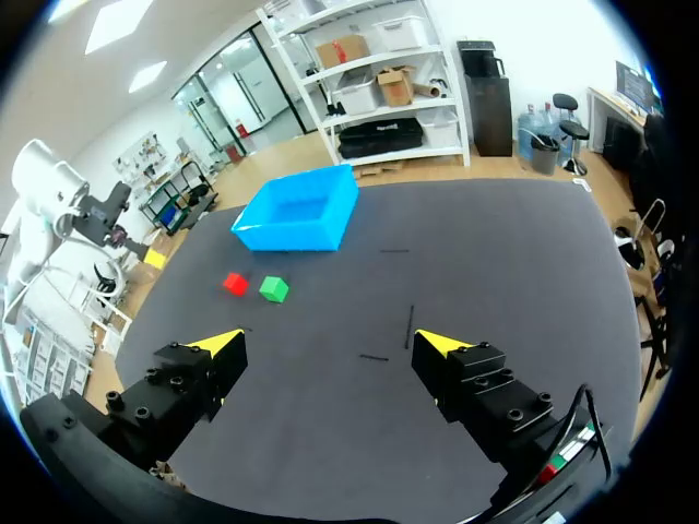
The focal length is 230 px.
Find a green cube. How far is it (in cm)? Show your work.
Pixel: (275, 289)
Edge pixels: (262, 283), (287, 295)
Apparent size = sqrt((287 - 262)^2 + (295 - 283)^2) = 28 px
Actual size: about 4.4 cm
Depth = focal length * actual size / apparent size = 230 * 4.4 / 28 = 36.1 cm
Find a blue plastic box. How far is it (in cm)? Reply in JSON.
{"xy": [299, 212], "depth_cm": 51.3}
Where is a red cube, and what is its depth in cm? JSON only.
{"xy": [236, 284], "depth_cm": 40.0}
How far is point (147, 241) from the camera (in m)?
2.74
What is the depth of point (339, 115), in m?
1.63
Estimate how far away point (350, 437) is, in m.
0.20
